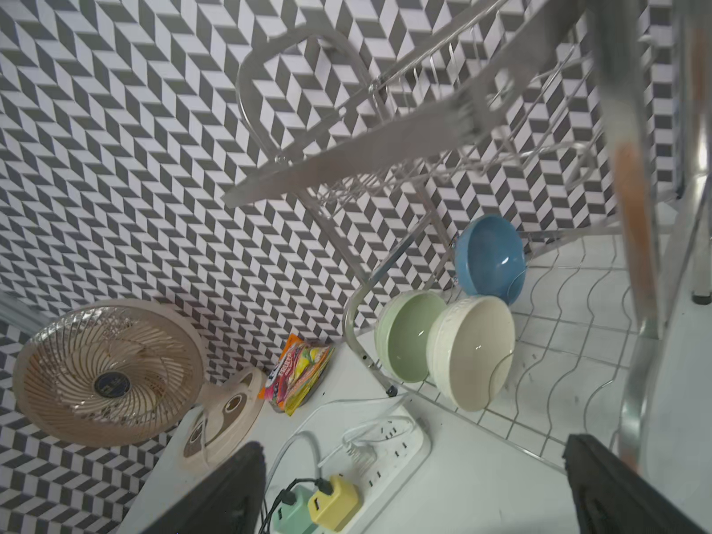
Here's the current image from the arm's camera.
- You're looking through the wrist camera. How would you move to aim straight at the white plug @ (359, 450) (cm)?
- 3.5 cm left, 28.7 cm down.
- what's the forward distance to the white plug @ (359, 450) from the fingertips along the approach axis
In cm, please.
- About 19.6 cm.
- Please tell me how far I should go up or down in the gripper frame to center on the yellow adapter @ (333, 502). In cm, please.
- 25.6 cm down.
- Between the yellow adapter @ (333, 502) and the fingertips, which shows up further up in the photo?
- The fingertips.
